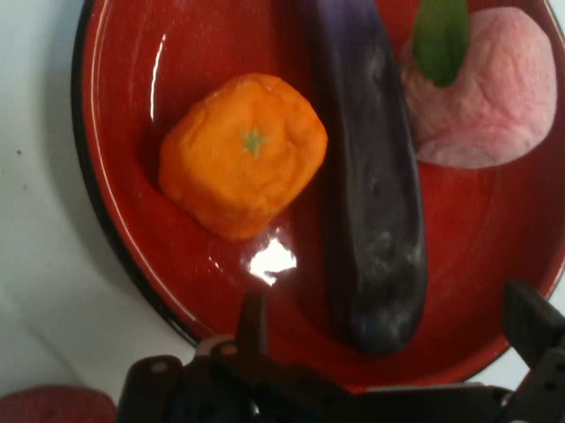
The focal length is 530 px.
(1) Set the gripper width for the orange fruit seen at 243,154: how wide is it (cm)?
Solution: I'd put it at 6.3cm.
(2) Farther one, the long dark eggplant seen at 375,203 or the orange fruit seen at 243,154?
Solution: Probably the long dark eggplant.
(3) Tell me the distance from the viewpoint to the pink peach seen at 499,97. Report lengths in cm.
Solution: Close to 21.6cm.
